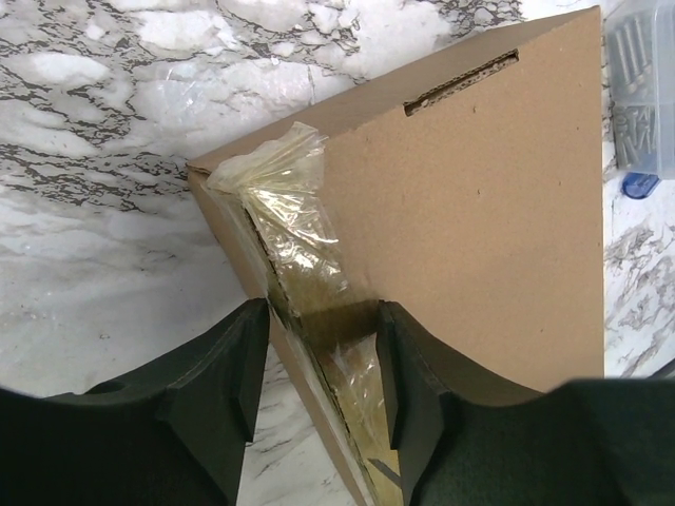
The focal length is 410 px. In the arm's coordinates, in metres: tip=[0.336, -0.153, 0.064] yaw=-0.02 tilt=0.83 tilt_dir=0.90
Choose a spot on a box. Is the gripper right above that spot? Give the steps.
Box: pixel (458, 194)
Where the gripper would land: (322, 310)
Error right in the image ≈ 0.051 m
Error up in the image ≈ 0.039 m
Image right, in the arm's axes = (cos(yaw), sin(yaw)) = (cos(-0.02), sin(-0.02)) = (1.000, -0.020)
Image up, in the arm's axes = (-sin(yaw), cos(yaw)) = (0.020, 1.000)
Move = error right × image right + error up × image up = 0.051 × (1.000, -0.020) + 0.039 × (0.020, 1.000) = (0.052, 0.038) m
New position = tip + move = (0.336, -0.153) + (0.052, 0.038) = (0.388, -0.115) m
Length of the move = √(0.052² + 0.038²) = 0.064 m
Lined up (within 0.02 m)? 0.064 ≥ 0.02, so no
